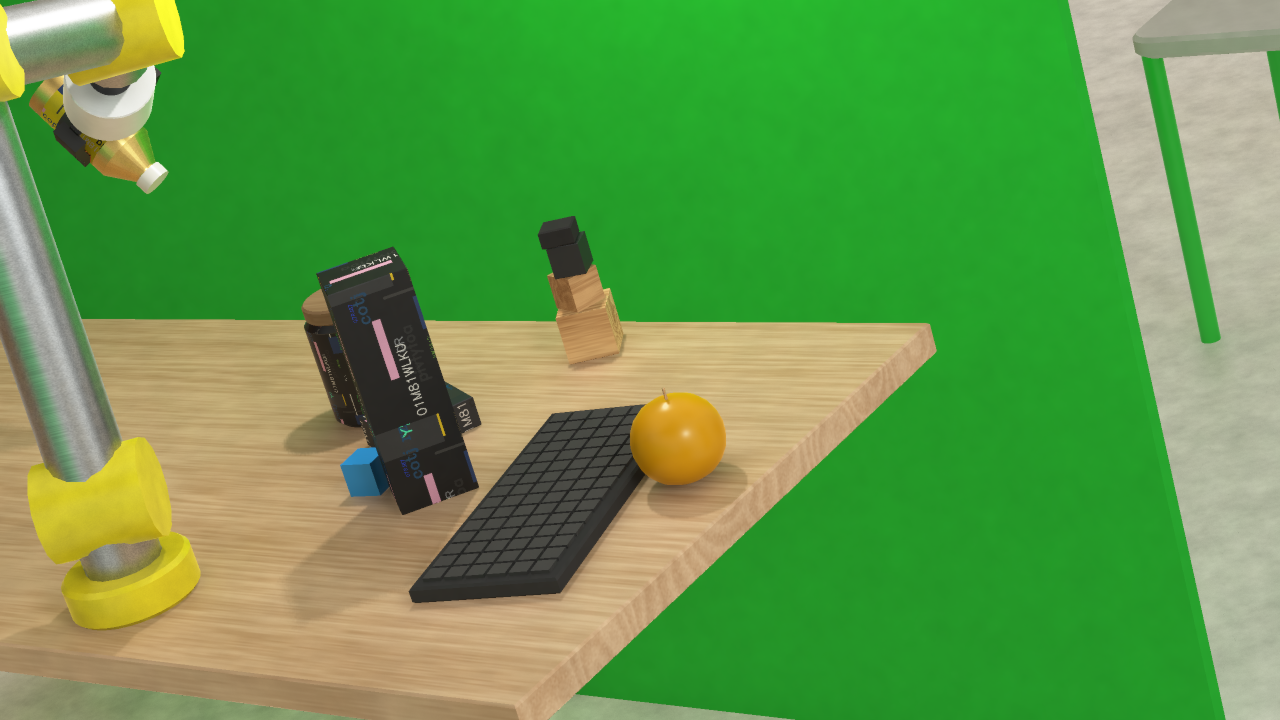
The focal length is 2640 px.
Relative to the camera, the keyboard near (540, 511) sits at a depth of 2.11 metres.
Relative to the camera, the block near (577, 290) sits at a depth of 2.41 metres.
Relative to the camera, point (597, 524) sits at a depth of 2.07 metres.
Relative to the camera, point (584, 519) sits at a depth of 2.07 metres.
Relative to the camera, point (385, 367) sits at a depth of 2.17 metres.
